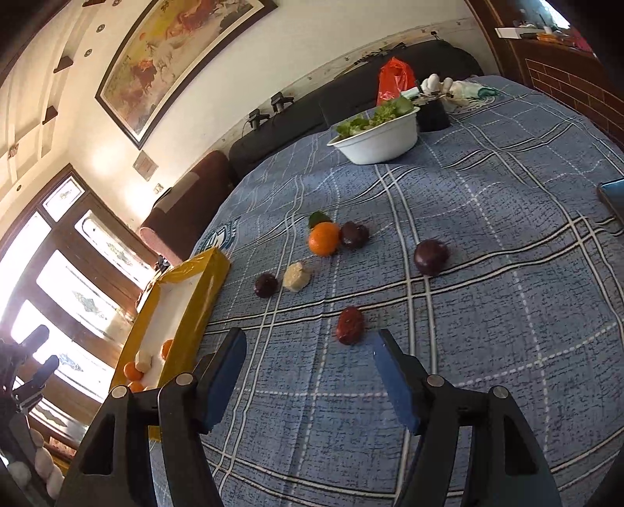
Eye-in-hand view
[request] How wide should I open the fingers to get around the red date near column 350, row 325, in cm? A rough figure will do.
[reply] I'd put it at 2 cm.
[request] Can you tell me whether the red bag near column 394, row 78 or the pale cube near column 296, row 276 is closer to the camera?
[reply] The pale cube, it seems.
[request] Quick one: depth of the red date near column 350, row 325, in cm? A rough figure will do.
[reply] Approximately 17 cm.
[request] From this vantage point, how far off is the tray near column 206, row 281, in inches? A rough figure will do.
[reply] The tray near column 206, row 281 sits about 13 in away.
